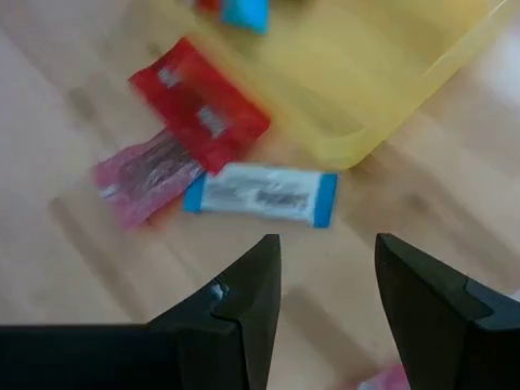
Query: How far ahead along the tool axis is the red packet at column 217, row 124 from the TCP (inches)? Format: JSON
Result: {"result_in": 5.1}
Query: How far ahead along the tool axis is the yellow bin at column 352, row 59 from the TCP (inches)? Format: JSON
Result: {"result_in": 6.6}
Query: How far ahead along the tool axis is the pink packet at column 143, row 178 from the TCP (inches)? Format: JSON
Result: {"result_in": 4.6}
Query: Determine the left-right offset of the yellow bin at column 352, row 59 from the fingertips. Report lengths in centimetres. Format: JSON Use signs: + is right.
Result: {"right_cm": 2.2}
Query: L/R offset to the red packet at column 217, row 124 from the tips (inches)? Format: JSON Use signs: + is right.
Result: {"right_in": -2.6}
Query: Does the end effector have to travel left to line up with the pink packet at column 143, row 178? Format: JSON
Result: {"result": true}
